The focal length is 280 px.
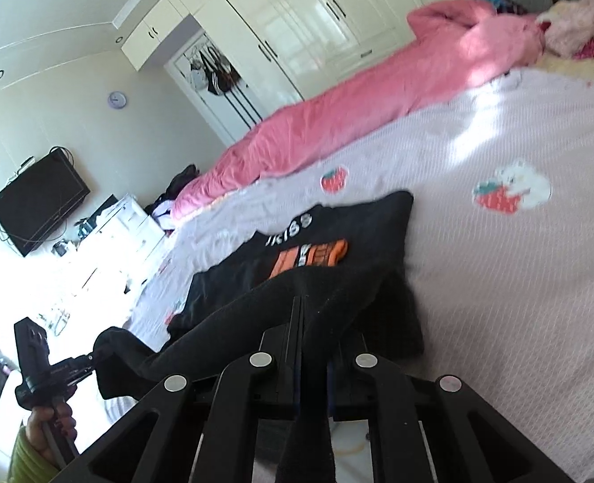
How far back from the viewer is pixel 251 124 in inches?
133.02

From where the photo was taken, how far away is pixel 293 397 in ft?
0.218

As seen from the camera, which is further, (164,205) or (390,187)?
(164,205)

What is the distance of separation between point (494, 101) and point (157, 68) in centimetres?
386.6

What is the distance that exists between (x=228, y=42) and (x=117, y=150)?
5.046ft

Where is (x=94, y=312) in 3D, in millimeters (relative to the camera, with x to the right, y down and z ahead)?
(-1246, 431, 1295)

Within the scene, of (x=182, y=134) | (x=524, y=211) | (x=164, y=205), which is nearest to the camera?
(x=524, y=211)

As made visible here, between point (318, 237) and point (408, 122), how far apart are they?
319 mm

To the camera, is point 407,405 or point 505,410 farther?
point 505,410

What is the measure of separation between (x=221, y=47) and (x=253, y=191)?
8.152 feet

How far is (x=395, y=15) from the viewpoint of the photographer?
179.0 centimetres

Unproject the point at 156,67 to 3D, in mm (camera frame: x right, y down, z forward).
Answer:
(-1912, -2301, 2752)

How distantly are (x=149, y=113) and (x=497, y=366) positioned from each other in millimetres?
3368

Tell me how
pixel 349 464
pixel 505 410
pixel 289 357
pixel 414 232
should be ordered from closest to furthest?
pixel 289 357 → pixel 505 410 → pixel 349 464 → pixel 414 232

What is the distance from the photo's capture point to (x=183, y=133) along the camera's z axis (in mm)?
2951

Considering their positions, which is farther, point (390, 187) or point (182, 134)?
point (182, 134)

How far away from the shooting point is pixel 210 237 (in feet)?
2.267

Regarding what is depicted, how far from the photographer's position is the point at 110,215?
1560mm

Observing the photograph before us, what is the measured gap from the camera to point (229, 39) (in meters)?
2.189

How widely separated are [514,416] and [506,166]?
28.1cm

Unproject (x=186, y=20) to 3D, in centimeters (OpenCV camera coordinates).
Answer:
(-126.3, -239.8, 208.2)

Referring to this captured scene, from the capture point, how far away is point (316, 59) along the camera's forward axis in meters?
2.251

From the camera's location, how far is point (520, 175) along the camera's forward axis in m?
0.225
